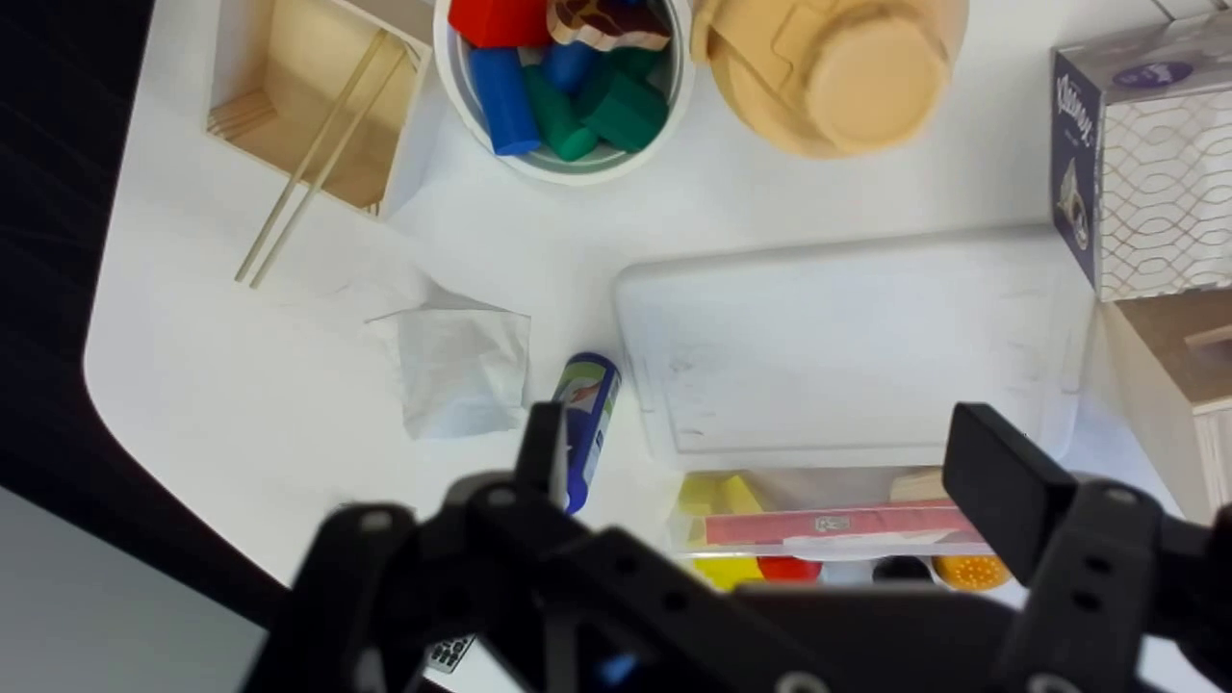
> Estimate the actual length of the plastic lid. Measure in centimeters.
About 32.5 cm.
